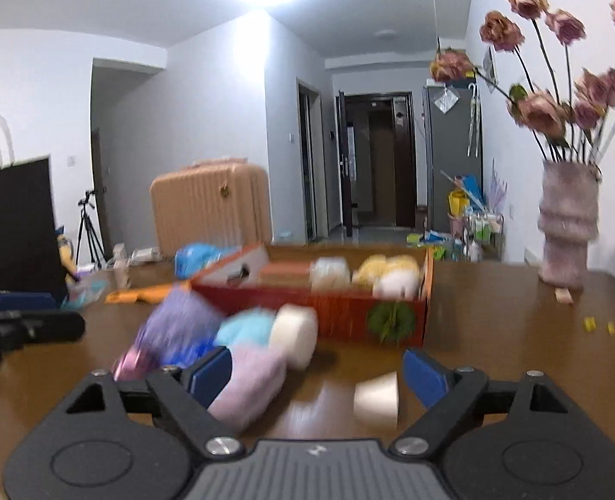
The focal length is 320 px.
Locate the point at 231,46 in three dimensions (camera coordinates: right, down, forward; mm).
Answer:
(-799, -2139, 2809)

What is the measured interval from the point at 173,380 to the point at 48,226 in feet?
2.210

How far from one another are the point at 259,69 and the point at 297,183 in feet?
4.562

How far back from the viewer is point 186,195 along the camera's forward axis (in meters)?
0.747

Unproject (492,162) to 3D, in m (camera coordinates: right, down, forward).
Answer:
(1.437, -0.715, 2.161)

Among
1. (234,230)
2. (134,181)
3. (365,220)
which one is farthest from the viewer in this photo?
(365,220)

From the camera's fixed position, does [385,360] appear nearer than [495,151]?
Yes

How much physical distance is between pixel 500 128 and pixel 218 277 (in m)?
2.166

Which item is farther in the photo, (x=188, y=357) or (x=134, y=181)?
(x=134, y=181)

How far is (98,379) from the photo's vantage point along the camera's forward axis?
0.239 feet

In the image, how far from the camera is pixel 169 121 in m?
3.248

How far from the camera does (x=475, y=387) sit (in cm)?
7.4

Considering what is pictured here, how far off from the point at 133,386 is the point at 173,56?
161.41 inches

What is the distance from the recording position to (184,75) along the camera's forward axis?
3064 millimetres

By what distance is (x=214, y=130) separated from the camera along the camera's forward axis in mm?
3079

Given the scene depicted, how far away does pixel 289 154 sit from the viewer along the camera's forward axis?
342.4cm

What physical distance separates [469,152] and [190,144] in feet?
9.362

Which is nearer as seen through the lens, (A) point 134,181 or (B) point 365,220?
(A) point 134,181

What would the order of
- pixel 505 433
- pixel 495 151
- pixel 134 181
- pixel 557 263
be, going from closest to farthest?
1. pixel 505 433
2. pixel 557 263
3. pixel 495 151
4. pixel 134 181

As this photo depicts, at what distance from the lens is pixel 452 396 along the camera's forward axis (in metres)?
0.071

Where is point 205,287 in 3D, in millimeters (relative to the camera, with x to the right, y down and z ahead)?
(-142, 51, 430)

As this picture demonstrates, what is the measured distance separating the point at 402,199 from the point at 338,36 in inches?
100.27

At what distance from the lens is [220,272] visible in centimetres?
50.8
